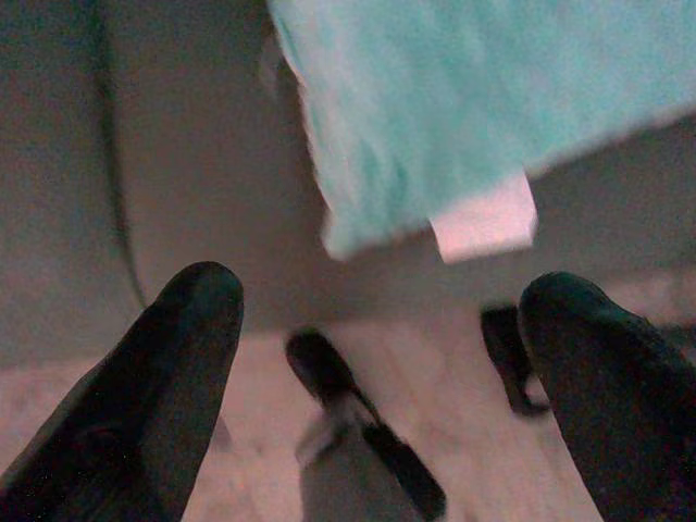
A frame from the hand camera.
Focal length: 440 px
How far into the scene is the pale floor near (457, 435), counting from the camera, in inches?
29.9 in.
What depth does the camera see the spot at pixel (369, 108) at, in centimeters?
15.7 cm.
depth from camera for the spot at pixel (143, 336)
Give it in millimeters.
70 mm or so.
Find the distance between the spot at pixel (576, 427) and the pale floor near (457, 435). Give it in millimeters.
745 mm or so.
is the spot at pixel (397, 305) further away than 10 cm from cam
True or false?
true
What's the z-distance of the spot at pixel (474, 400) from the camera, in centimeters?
It's roughly 75.3 cm from the lens.
